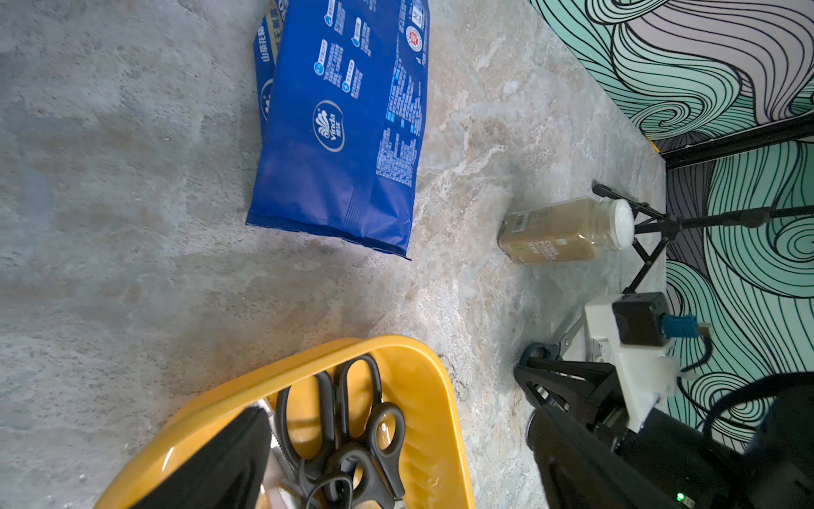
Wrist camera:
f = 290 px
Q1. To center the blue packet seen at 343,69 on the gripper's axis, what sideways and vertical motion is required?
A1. You'd go 3.5 centimetres left and 10.6 centimetres up.

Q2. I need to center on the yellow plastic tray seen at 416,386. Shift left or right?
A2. Right, as far as I can tell.

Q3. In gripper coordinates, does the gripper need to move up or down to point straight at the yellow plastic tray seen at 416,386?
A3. Move down.

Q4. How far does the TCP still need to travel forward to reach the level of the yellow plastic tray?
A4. 7.2 centimetres more.

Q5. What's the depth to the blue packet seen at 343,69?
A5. Somewhere near 17.5 centimetres.

